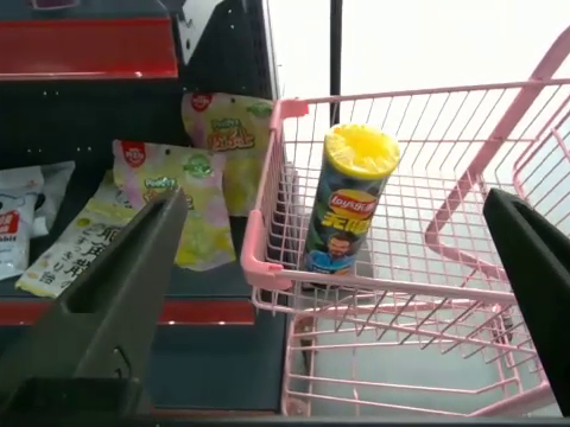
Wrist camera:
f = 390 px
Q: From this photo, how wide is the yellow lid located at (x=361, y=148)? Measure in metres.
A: 0.066 m wide.
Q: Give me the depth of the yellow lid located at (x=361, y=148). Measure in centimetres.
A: Roughly 34.4 cm.
